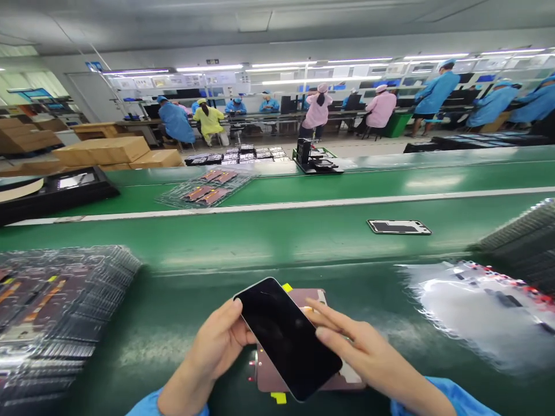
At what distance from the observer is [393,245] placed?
540 millimetres

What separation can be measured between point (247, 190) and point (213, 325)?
660mm

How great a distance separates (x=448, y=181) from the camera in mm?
998

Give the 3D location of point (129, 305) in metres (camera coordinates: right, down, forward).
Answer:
(-0.325, 0.284, 0.364)

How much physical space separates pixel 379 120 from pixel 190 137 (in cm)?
379.7

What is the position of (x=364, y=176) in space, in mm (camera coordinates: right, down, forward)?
(425, -211, 960)

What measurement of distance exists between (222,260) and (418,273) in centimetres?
47.2

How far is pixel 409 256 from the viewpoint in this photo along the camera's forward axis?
51.2cm

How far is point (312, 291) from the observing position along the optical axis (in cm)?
40.1

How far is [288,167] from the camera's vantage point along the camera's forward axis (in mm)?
1055

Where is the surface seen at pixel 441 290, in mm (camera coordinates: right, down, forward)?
(331, 225, 404)

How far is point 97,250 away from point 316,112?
13.615 feet

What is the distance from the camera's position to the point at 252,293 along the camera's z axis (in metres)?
0.371

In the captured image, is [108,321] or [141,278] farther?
[141,278]

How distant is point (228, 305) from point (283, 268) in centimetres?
21.8

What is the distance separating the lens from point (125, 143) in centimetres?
163.8

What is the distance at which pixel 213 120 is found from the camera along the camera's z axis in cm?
321.4

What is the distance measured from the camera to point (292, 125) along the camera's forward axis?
185.96 inches

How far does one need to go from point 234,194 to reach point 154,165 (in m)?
1.495
